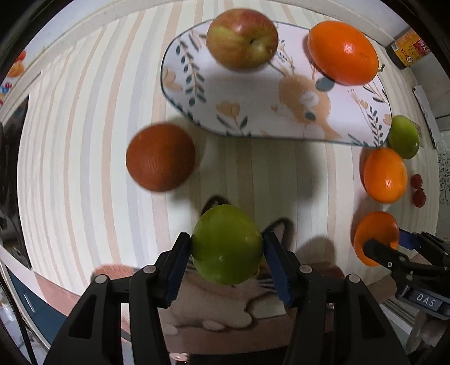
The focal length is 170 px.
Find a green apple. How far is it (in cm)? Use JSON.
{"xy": [225, 244], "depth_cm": 10.2}
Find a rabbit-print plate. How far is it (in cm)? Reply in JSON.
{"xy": [281, 118], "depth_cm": 14.0}
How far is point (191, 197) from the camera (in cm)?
15.1
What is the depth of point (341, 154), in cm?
15.3
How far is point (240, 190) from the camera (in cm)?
15.2
